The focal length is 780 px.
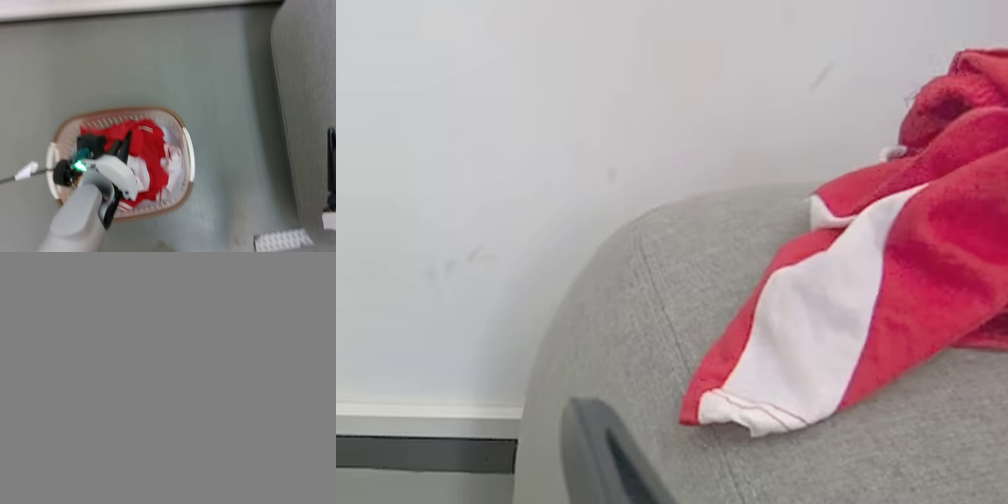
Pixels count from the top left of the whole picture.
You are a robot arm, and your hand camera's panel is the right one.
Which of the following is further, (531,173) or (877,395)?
(531,173)

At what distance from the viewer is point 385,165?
0.510 meters

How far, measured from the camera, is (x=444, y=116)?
19.89 inches

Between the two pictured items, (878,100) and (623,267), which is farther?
(878,100)

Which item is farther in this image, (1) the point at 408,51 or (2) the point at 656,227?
(1) the point at 408,51

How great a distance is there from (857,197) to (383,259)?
34.7 centimetres

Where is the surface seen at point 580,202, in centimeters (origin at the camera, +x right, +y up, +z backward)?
(-6.4, 3.6, -56.2)

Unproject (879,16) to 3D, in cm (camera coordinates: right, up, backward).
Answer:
(11.9, 14.1, -55.2)

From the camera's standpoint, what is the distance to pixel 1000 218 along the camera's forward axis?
0.940 feet

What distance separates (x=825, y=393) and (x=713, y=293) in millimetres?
81

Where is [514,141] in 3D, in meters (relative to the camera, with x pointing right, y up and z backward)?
(-0.104, 0.075, -0.527)

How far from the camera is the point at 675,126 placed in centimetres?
55.3

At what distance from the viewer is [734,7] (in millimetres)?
524

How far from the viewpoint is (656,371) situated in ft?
1.029

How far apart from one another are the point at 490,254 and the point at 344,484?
0.250m

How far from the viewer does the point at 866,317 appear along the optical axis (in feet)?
0.900

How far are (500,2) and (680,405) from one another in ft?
0.982

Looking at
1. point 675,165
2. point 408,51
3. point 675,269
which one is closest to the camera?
point 675,269

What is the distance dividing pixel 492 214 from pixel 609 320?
0.220m

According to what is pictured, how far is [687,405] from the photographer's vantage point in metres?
0.276

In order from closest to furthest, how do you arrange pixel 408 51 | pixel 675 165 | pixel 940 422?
1. pixel 940 422
2. pixel 408 51
3. pixel 675 165

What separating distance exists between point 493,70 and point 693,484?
327 millimetres

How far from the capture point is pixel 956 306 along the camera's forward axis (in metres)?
0.279
